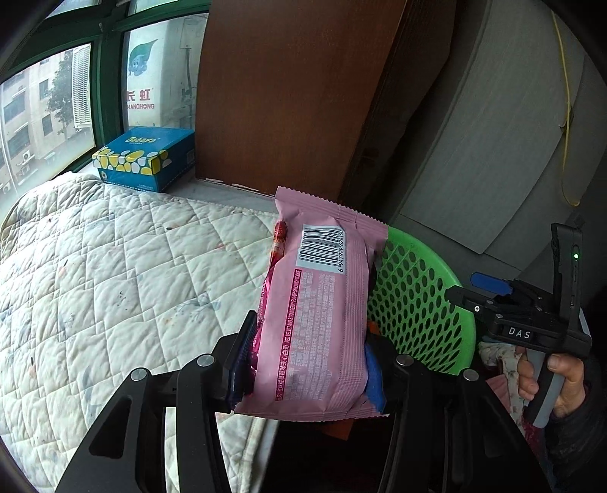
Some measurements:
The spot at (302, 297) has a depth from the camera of 9.8 centimeters.
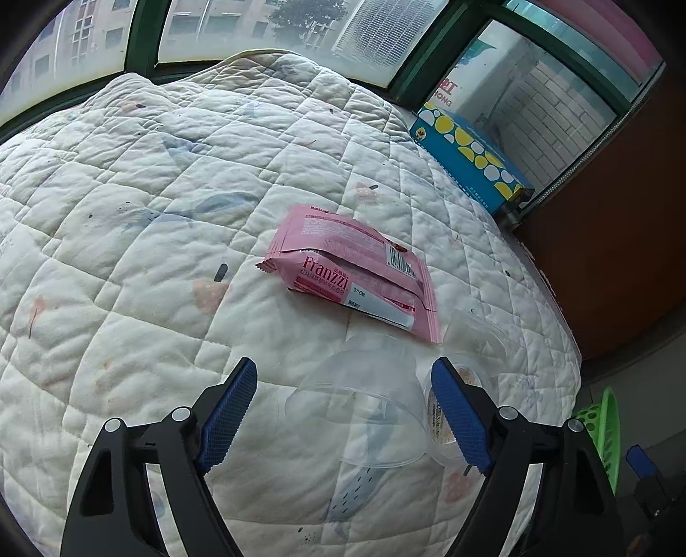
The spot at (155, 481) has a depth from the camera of 7.7 centimeters.
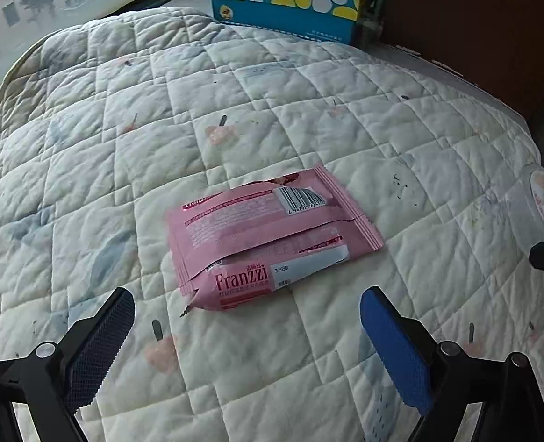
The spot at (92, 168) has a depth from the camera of 21.2 centimeters.
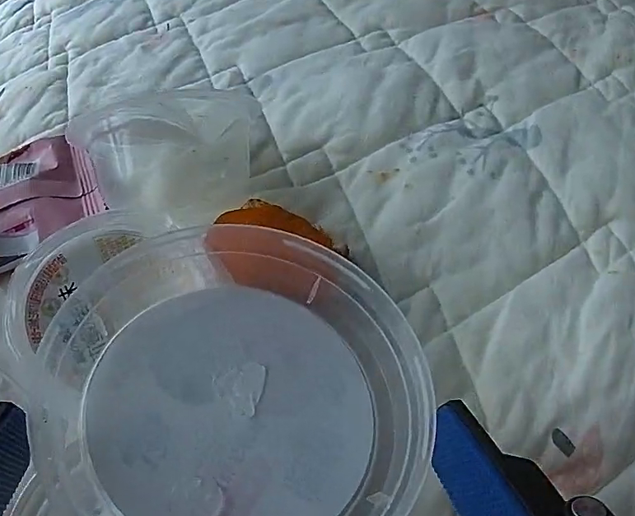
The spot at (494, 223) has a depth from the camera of 17.6 centimeters.
